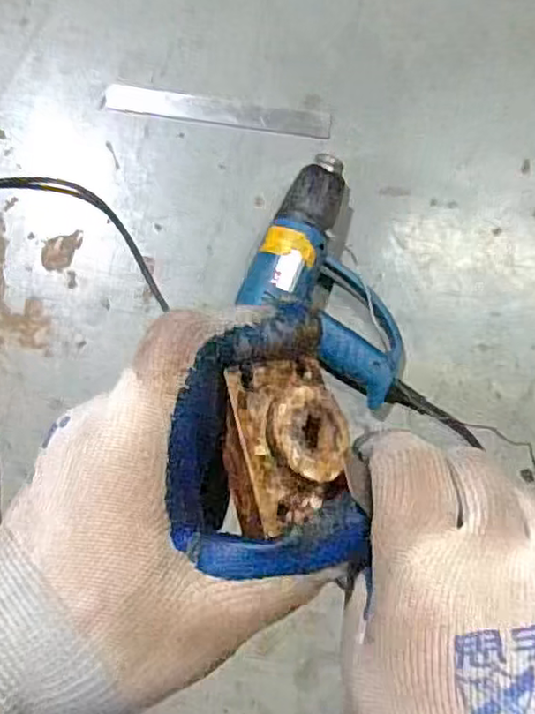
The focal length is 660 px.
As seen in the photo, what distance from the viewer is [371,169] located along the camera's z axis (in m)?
0.772

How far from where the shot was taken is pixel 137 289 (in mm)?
749

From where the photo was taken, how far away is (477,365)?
0.750 metres

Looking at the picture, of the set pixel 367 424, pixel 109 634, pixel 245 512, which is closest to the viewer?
pixel 109 634

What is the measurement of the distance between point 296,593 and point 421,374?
56.4 centimetres

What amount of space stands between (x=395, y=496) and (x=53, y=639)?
10.6 centimetres

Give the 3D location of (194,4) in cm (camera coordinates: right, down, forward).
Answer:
(-9.2, -44.4, 80.3)

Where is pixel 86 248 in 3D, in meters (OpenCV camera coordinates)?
(-0.209, -0.125, 0.749)

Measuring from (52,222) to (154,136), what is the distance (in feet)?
0.518

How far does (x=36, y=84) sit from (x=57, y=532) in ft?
2.395

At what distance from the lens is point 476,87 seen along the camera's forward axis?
2.558 feet

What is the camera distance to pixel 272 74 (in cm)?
78.5

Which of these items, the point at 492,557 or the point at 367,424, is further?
the point at 367,424

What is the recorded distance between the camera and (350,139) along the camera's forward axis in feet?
2.548

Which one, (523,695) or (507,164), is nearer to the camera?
(523,695)

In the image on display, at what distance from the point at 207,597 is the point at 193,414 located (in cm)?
5.2

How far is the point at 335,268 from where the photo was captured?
2.377 ft

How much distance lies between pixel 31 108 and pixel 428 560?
29.40 inches

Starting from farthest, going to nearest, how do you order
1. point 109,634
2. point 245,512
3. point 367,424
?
point 367,424 > point 245,512 > point 109,634

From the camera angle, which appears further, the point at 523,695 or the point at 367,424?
the point at 367,424

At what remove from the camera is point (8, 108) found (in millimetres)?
764

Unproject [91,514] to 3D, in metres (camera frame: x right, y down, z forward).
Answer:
(-0.048, 0.043, 0.184)

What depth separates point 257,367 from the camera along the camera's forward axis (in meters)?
0.218
